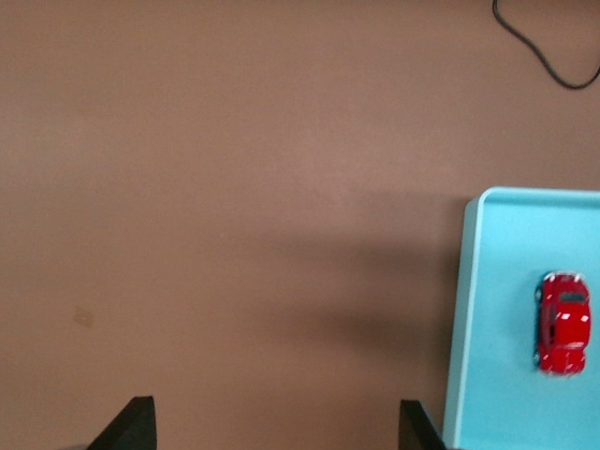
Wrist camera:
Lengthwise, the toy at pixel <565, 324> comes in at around 10.8 centimetres.
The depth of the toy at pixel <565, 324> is 41.8 centimetres.
